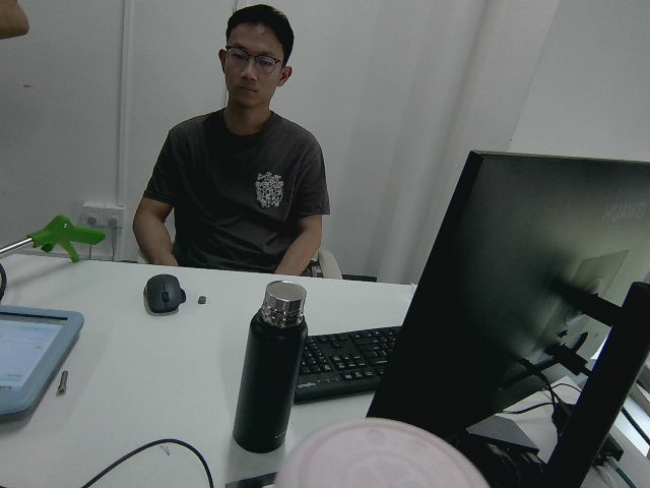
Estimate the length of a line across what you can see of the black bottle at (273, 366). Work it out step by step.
Real span ~ 6.6 cm
Opposite edges: (243, 362), (298, 371)
Apparent span = sqrt((298 - 243)**2 + (371 - 362)**2) = 56 px
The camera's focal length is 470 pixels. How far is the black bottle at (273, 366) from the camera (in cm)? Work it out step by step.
Distance from the camera = focal length * real span / apparent span = 470 * 6.6 / 56 = 55.4 cm
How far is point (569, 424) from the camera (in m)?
0.540
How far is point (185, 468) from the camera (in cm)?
56.8
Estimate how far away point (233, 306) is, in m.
0.907
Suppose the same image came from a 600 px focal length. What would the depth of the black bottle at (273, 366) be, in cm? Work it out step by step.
Distance from the camera = focal length * real span / apparent span = 600 * 6.6 / 56 = 70.7 cm
